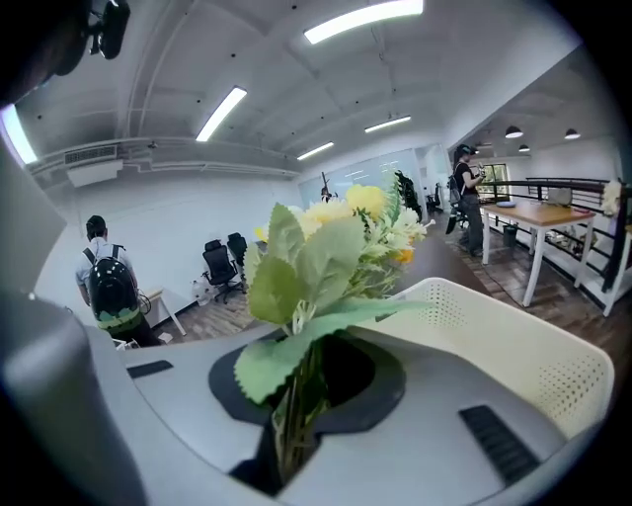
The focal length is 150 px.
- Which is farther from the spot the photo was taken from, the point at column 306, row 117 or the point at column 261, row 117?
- The point at column 306, row 117
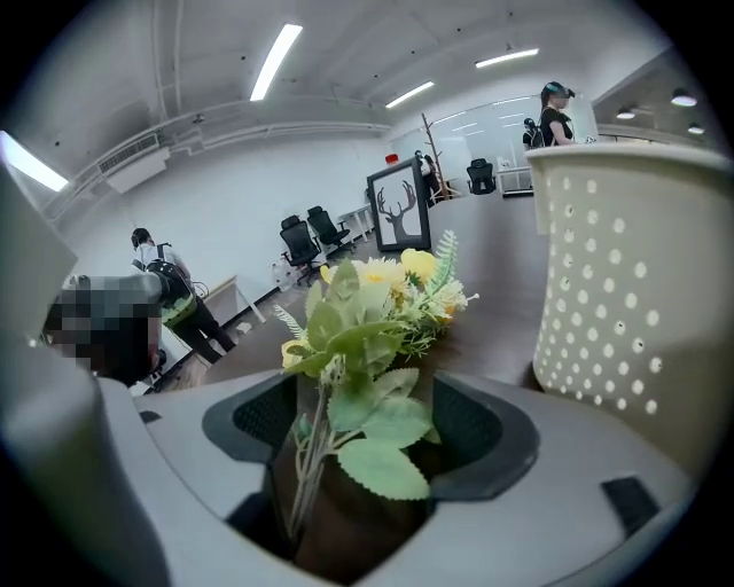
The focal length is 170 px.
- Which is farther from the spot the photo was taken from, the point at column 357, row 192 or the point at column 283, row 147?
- The point at column 357, row 192
